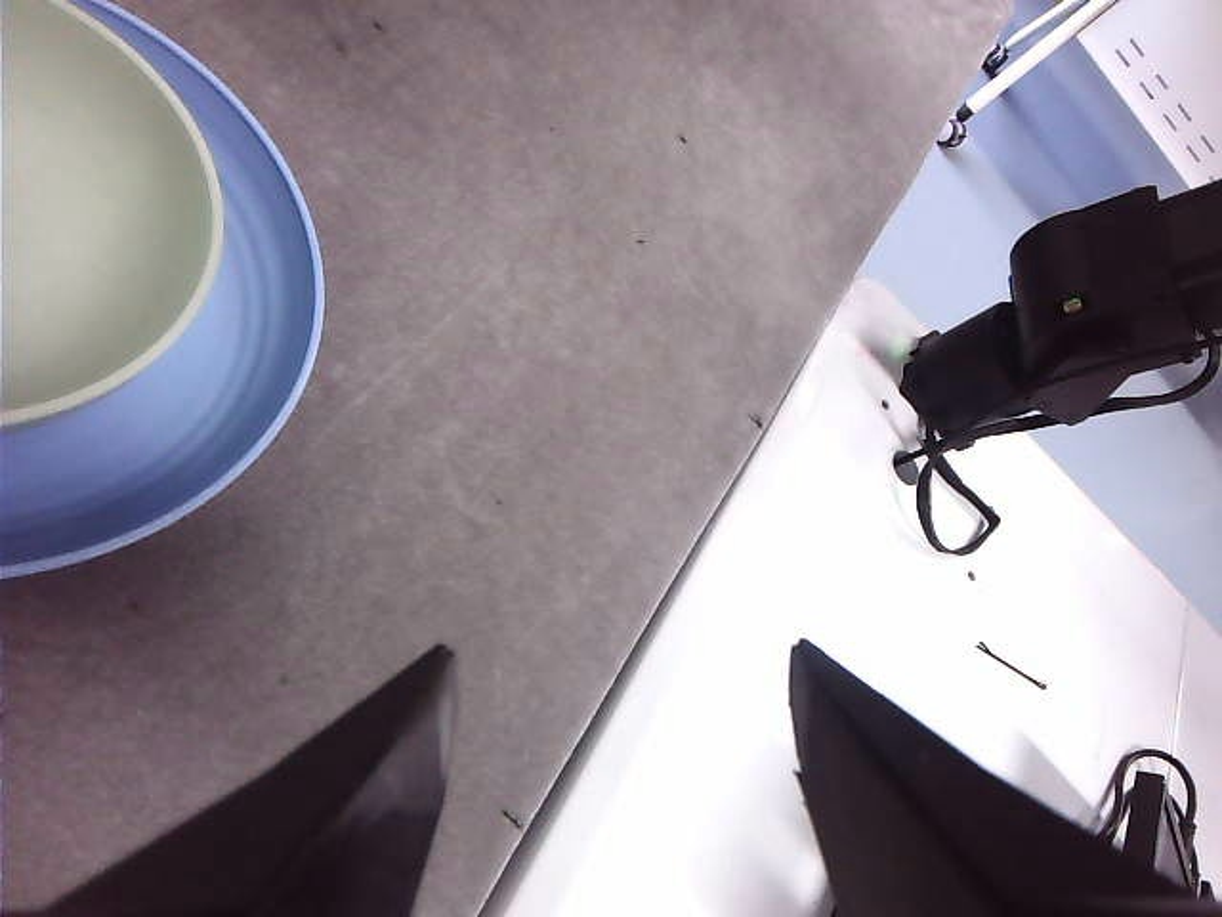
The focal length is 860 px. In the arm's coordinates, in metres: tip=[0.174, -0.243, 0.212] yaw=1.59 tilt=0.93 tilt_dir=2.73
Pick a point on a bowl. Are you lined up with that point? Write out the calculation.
Bowl: pixel (111, 190)
Going straight down, the gripper lands at: (333, 789)
Error right in the picture ≈ -0.098 m
Error up in the picture ≈ 0.160 m
Picture right, in the arm's axes = (cos(yaw), sin(yaw)) = (cos(1.59), sin(1.59)) = (-0.019, 1.000)
Picture up, in the arm's axes = (-sin(yaw), cos(yaw)) = (-1.000, -0.019)
Move = error right * picture right + error up * picture up = -0.098 * (-0.019, 1.000) + 0.160 * (-1.000, -0.019) = (-0.158, -0.101) m
Target = tip + move = (0.174, -0.243) + (-0.158, -0.101) = (0.016, -0.344) m
Distance to move = sqrt((-0.158)^2 + (-0.101)^2) = 0.188 m
Lined up (within 0.02 m)? 0.188 >= 0.02, so no
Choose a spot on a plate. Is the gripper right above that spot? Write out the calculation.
Plate: pixel (96, 476)
Going straight down, the gripper lands at: (333, 789)
Error right in the picture ≈ -0.082 m
Error up in the picture ≈ 0.072 m
Picture right, in the arm's axes = (cos(yaw), sin(yaw)) = (cos(1.59), sin(1.59)) = (-0.019, 1.000)
Picture up, in the arm's axes = (-sin(yaw), cos(yaw)) = (-1.000, -0.019)
Move = error right * picture right + error up * picture up = -0.082 * (-0.019, 1.000) + 0.072 * (-1.000, -0.019) = (-0.070, -0.083) m
Target = tip + move = (0.174, -0.243) + (-0.070, -0.083) = (0.104, -0.326) m
Distance to move = sqrt((-0.070)^2 + (-0.083)^2) = 0.109 m
Lined up (within 0.02 m)? 0.109 >= 0.02, so no
